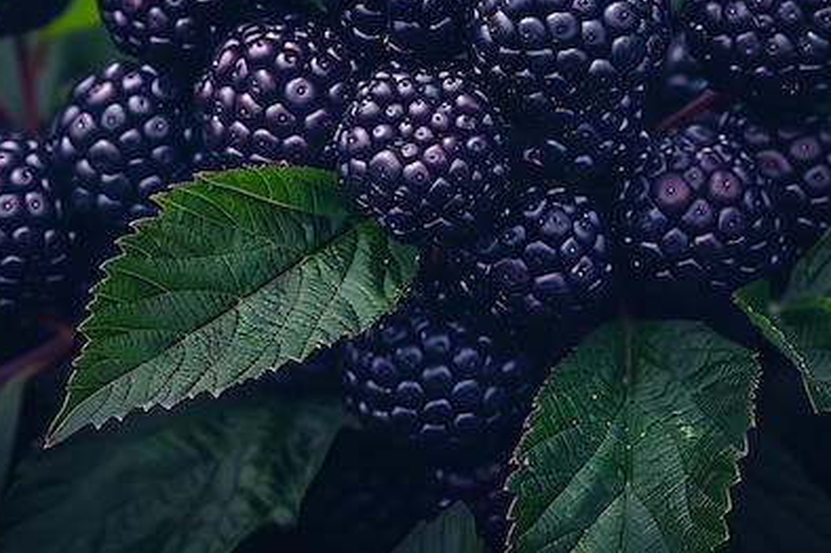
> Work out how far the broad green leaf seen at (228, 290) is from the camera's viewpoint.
About 19.9 centimetres.
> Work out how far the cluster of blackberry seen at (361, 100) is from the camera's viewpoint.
About 19.8 centimetres.
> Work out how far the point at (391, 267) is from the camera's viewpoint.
About 20.3 centimetres.
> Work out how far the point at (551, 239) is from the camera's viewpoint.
About 19.9 centimetres.
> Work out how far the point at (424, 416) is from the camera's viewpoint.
About 20.6 centimetres.
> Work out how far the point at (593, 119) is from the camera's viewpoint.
About 19.8 centimetres.
